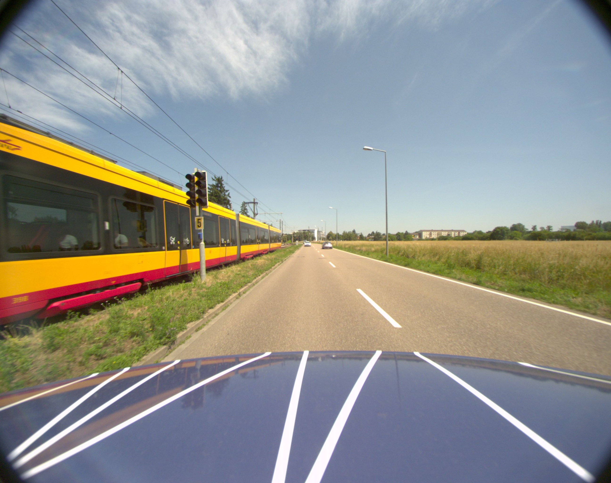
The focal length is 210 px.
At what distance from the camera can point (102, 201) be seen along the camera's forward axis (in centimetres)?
458

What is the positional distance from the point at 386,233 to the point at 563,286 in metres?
11.0

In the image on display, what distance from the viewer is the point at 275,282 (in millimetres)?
8939

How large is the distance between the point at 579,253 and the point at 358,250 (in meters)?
19.4

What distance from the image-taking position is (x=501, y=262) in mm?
8772

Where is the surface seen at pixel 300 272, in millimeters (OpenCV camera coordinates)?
(-336, 1540, 11420)

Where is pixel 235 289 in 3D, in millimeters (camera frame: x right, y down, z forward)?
(-2290, 1456, 6890)

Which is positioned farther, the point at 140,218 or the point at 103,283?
the point at 140,218

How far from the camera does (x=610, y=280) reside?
5311 millimetres

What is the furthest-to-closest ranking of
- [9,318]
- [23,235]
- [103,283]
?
[103,283] → [23,235] → [9,318]

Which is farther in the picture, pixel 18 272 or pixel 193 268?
pixel 193 268

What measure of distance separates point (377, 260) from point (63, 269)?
16.1 meters

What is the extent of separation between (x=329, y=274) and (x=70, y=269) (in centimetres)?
860

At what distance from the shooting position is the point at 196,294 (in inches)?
234

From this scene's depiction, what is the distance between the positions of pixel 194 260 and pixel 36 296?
480cm

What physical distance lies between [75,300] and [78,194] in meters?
2.02

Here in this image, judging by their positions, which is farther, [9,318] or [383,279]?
[383,279]

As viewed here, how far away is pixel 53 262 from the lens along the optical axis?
3736 millimetres

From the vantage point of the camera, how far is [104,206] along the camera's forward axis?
474 centimetres

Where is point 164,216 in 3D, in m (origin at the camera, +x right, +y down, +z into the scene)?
(-4.29, -0.81, 6.48)

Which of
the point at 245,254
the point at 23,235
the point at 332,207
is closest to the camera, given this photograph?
the point at 23,235

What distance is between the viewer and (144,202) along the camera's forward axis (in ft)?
19.9

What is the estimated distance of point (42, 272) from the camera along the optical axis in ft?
11.6
